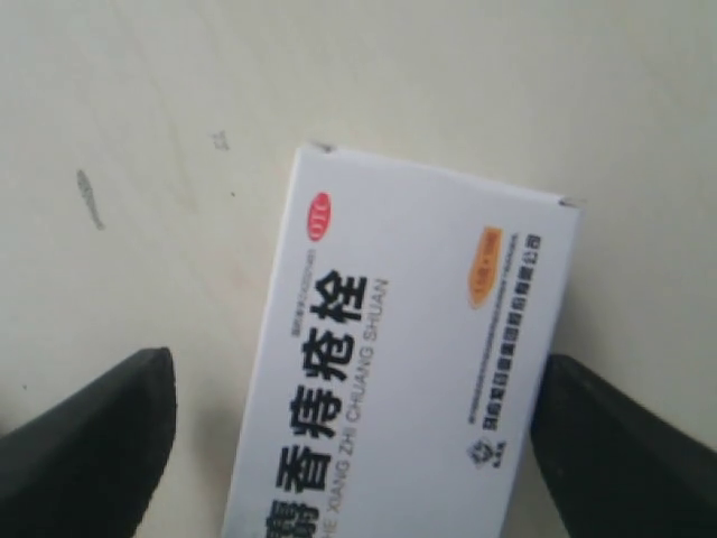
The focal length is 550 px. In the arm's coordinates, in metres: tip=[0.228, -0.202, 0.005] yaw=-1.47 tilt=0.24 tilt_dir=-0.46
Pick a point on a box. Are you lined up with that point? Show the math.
Box: pixel (419, 277)
Spot straight below the gripper: (364, 391)
Offset right in the picture ≈ 0.009 m
Offset up in the picture ≈ 0.027 m
Picture right, in the arm's axes = (cos(yaw), sin(yaw)) = (cos(-1.47), sin(-1.47)) = (0.101, -0.995)
Picture up, in the arm's axes = (-sin(yaw), cos(yaw)) = (0.995, 0.101)
Move = offset right × picture right + offset up × picture up = 0.009 × (0.101, -0.995) + 0.027 × (0.995, 0.101) = (0.028, -0.006) m
New position = tip + move = (0.228, -0.202) + (0.028, -0.006) = (0.256, -0.208) m
Distance to move = √(0.028² + (-0.006)²) = 0.029 m
Lined up (within 0.02 m)? 0.029 ≥ 0.02, so no
